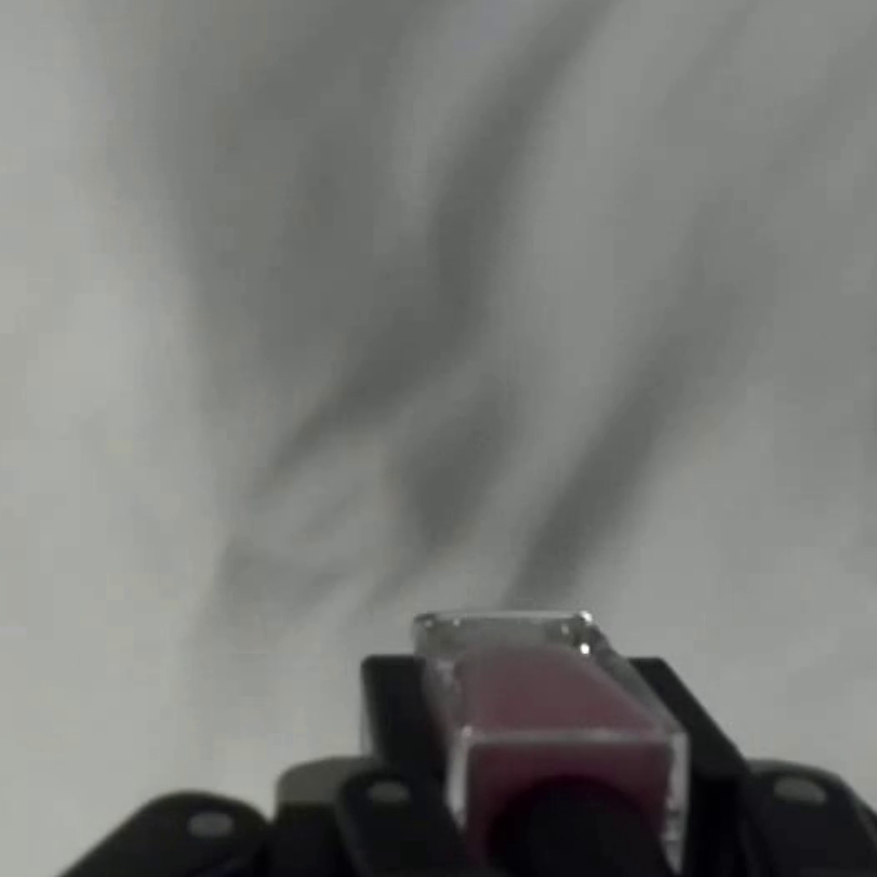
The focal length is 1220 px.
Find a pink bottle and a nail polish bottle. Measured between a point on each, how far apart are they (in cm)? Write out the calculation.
Pink bottle: pixel (551, 689), depth ≈ 14.7 cm
Nail polish bottle: pixel (567, 761), depth ≈ 13.6 cm
Difference across the image ≈ 0.7 cm
Depth difference = 14.7 − 13.6 = 1.1 cm
Total distance = √(difference across the image² + depth difference²) = √(0.7² + 1.1²) = 1.3 cm
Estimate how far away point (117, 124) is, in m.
0.20
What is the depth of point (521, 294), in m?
0.20
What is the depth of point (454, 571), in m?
0.22
